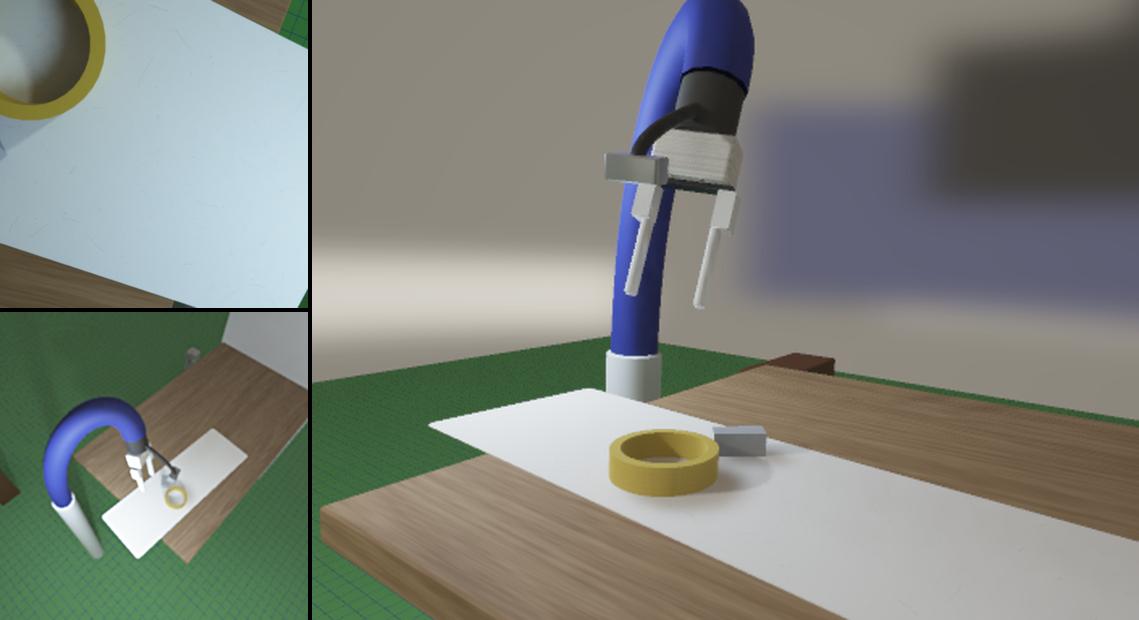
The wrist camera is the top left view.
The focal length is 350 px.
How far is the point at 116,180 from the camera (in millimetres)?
257

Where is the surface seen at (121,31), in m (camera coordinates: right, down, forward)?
(-0.022, -0.083, 0.237)

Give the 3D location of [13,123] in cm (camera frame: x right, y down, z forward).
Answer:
(-9.7, -2.1, 23.7)

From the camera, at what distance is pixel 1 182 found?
24.4 cm

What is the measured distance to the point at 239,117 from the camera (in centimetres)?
26.2

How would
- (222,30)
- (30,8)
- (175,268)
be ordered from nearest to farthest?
(30,8)
(222,30)
(175,268)

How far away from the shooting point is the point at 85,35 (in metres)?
0.23

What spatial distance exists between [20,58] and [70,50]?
0.03 m

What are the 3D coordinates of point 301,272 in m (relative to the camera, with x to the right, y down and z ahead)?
(0.122, 0.099, 0.297)

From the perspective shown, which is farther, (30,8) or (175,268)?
(175,268)

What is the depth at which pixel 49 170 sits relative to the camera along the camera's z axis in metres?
0.25

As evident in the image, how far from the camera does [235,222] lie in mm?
279

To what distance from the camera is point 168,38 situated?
242 mm

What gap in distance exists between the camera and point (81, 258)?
0.868ft

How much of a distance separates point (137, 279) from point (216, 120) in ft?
0.45

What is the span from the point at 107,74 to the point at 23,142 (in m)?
0.07

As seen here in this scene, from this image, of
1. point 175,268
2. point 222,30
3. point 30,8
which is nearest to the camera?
point 30,8

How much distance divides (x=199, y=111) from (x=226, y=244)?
0.354 ft

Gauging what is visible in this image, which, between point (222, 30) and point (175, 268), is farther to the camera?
point (175, 268)

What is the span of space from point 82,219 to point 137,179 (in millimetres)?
51

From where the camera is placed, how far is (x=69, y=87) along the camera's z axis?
0.24 meters

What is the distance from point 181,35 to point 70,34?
0.07 metres
